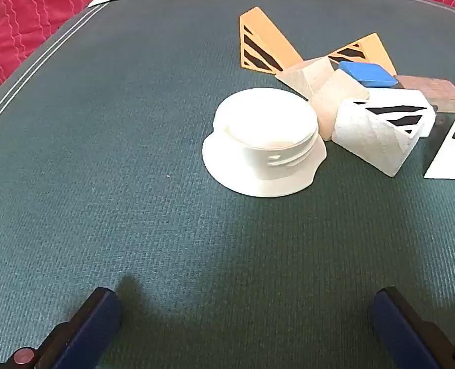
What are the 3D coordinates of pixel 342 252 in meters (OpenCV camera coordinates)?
(0.049, 0.029, 0.122)

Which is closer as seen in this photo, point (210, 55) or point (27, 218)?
point (27, 218)

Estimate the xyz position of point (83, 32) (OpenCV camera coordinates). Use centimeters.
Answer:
(-18.5, -19.4, 32.5)

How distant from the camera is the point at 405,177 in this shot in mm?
146

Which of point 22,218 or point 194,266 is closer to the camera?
point 194,266

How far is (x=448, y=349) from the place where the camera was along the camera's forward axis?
57 mm

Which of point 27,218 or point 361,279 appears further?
point 27,218

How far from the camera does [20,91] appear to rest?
24.3cm

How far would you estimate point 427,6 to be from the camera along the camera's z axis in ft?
1.294

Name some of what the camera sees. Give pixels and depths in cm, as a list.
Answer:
- green table mat (127, 160): 16.5 cm
- small blue block (367, 73): 16.4 cm

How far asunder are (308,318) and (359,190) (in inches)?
2.77

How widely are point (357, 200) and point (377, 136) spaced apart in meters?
0.034

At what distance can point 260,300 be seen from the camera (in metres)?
0.111

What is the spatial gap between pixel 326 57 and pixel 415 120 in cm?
8.1

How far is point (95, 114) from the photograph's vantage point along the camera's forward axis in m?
0.199

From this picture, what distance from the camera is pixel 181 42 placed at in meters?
0.266

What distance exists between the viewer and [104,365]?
3.78 inches
